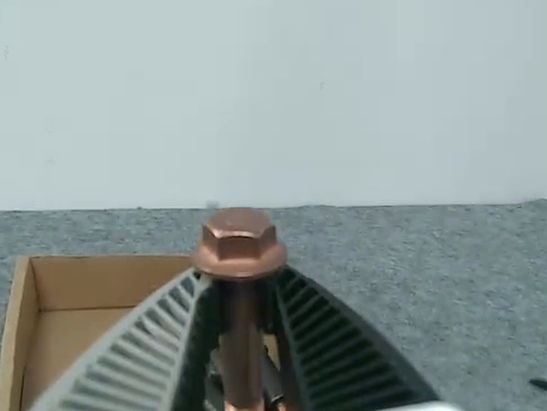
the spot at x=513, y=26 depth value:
54.0 centimetres
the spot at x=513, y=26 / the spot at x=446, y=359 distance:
37.9 centimetres
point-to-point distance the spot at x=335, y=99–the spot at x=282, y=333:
41.2 centimetres
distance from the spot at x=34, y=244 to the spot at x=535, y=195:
62.4 centimetres
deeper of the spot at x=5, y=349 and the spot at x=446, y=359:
the spot at x=446, y=359
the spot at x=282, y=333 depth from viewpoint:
10.2 centimetres
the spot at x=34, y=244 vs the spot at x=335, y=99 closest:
the spot at x=34, y=244
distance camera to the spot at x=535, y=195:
69.6 centimetres
